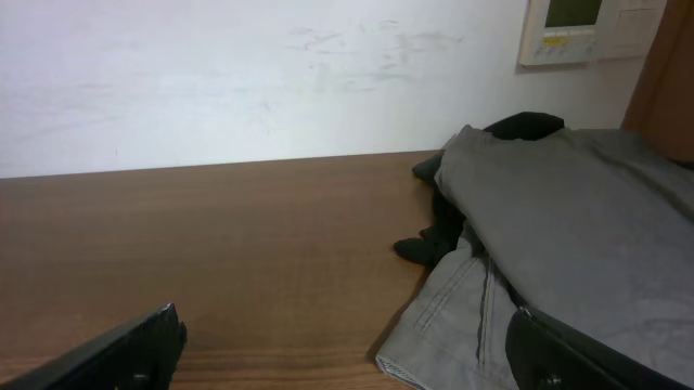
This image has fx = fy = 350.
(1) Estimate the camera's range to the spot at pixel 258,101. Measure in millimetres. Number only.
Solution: 574
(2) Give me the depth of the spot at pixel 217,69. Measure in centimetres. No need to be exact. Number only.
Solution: 55
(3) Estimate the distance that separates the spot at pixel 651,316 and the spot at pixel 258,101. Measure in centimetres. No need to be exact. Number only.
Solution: 54
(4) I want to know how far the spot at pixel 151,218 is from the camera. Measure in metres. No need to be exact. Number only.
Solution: 0.47
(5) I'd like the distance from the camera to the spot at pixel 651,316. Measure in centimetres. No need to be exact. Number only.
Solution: 25
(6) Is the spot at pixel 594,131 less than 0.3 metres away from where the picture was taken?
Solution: No
